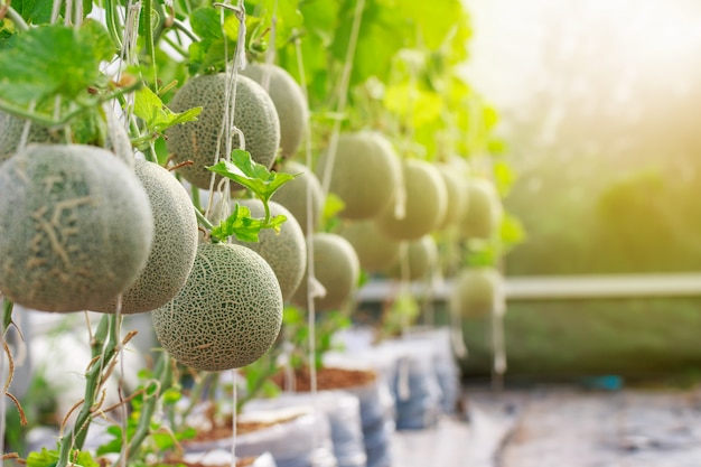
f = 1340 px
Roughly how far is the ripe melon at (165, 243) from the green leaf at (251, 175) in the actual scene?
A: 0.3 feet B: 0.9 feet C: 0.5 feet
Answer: C
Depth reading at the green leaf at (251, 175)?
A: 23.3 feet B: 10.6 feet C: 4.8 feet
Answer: C
